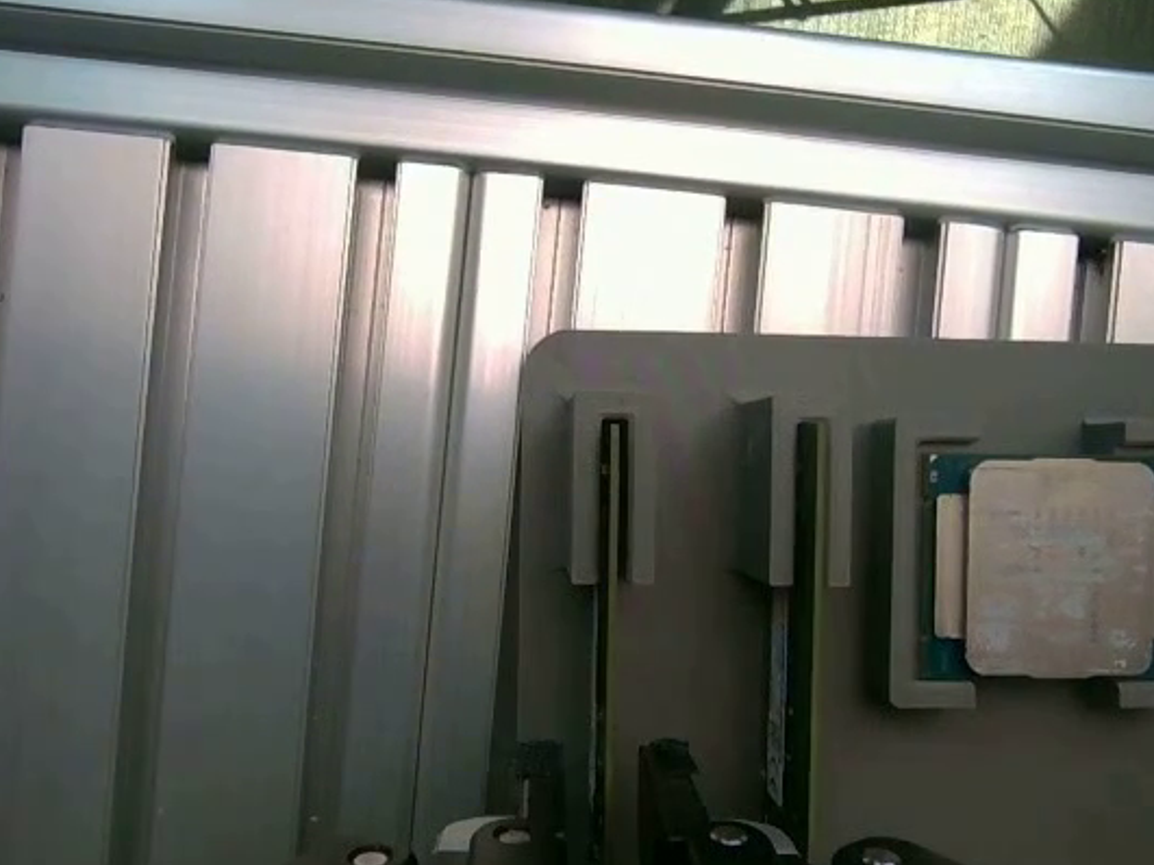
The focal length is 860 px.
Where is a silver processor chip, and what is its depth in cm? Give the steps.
Location: (1046, 574)
Edges: (1069, 459), (1069, 677)
Apparent size = 677 - 459 = 218 px
Physical size ≈ 4.3 cm
Depth = focal length * physical size / apparent size = 860 * 4.3 / 218 = 17.0 cm
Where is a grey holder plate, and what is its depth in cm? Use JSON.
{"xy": [703, 653], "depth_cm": 17.8}
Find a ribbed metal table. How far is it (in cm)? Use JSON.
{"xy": [181, 483], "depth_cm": 18.2}
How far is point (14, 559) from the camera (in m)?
0.180
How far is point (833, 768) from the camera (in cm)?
17.9
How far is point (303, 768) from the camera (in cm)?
18.2
